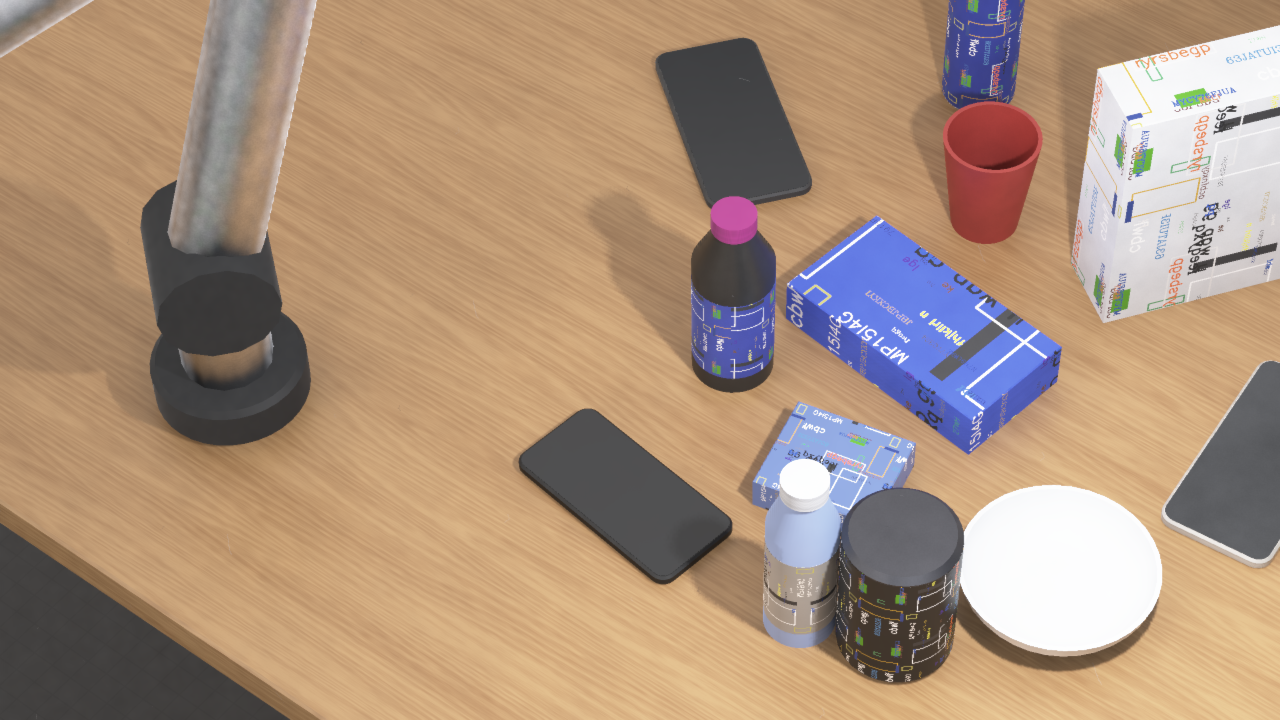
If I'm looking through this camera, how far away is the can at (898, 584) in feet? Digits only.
5.9
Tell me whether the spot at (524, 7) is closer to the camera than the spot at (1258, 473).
no
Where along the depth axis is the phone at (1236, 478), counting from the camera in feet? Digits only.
6.4
